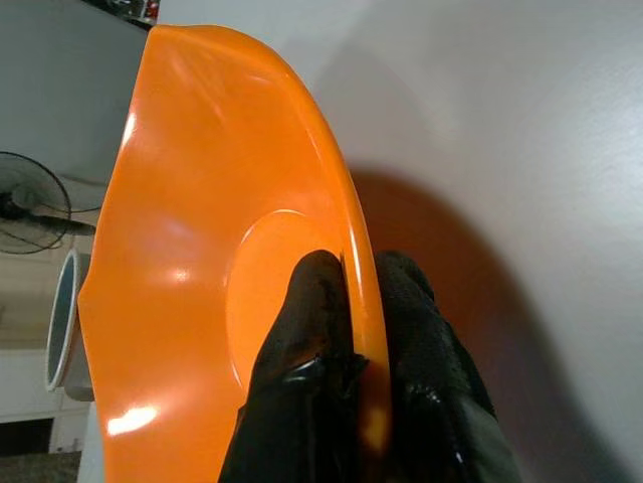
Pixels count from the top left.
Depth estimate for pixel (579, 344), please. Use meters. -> 0.093
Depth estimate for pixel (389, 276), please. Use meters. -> 0.076
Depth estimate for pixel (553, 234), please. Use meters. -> 0.101
